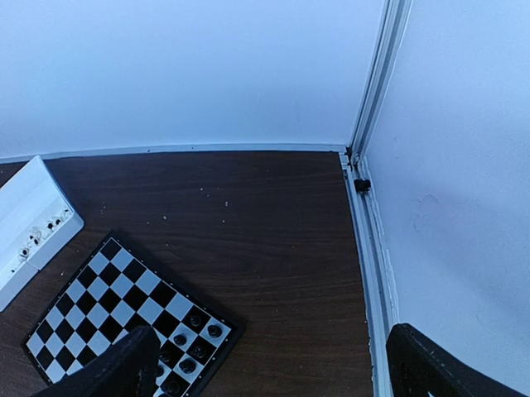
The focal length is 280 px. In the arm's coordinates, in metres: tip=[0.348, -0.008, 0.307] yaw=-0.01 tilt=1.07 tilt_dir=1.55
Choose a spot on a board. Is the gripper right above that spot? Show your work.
Board: at (120, 291)
Going straight down, the gripper lands at: (269, 372)
Error right in the image: about -0.227 m
Error up in the image: about 0.102 m
Image right, in the arm's axes = (cos(yaw), sin(yaw)) = (cos(-0.01), sin(-0.01)) = (1.000, -0.010)
Image up, in the arm's axes = (-sin(yaw), cos(yaw)) = (0.010, 1.000)
Move = error right * image right + error up * image up = -0.227 * (1.000, -0.010) + 0.102 * (0.010, 1.000) = (-0.226, 0.104) m
Goal = tip + move = (0.348, -0.008) + (-0.226, 0.104) = (0.122, 0.096) m
Length of the move = sqrt((-0.226)^2 + 0.104^2) = 0.249 m
Lined up (within 0.02 m)? 0.249 >= 0.02, so no
